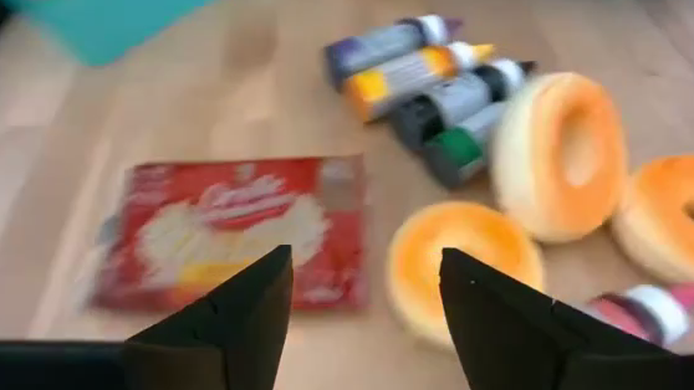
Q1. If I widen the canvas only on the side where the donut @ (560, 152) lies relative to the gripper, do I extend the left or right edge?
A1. right

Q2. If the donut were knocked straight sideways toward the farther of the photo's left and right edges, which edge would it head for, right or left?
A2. left

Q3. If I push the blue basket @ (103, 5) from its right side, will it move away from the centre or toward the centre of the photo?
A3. away from the centre

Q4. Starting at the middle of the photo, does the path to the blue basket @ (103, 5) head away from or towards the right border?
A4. away from

